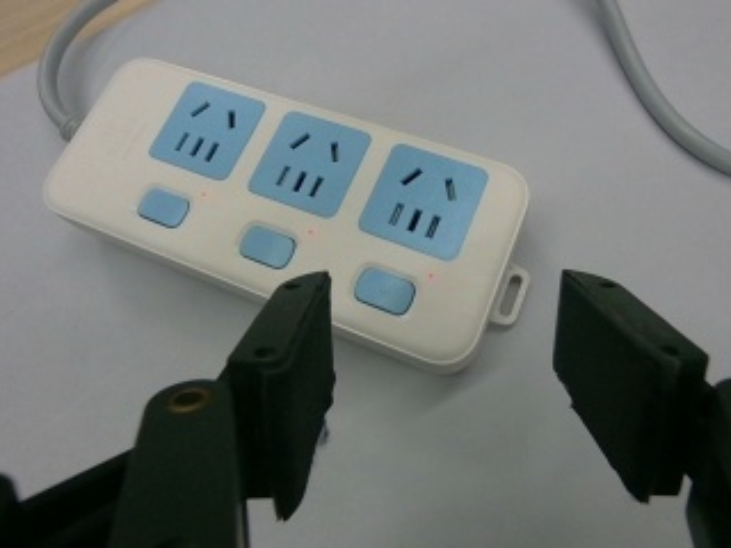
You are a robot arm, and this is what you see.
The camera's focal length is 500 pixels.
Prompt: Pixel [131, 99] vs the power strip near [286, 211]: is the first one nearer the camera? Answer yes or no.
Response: No.

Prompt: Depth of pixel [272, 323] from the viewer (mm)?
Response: 83 millimetres.

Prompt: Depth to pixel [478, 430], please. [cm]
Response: 16.5 centimetres.

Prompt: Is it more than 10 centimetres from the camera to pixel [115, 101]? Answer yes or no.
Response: Yes.

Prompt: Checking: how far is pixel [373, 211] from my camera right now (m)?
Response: 0.163 metres.

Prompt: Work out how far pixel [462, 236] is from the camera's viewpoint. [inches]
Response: 6.1 inches.

